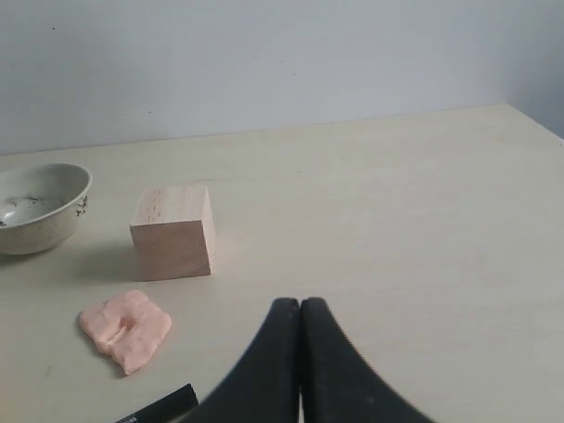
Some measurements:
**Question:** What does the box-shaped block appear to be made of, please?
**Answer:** The block appears to be made of wood.

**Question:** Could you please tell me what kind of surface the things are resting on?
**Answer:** A pale, light wood-toned tabletop

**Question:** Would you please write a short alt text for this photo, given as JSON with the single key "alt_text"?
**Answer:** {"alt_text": "A bowl, a block and a flat pink item on a table, with dark gripper fingers at the bottom edge."}

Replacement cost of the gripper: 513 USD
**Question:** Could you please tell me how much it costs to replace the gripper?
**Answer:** Replacing the gripper costs 513 USD.

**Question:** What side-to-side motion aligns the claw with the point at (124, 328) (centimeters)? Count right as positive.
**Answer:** -13.1

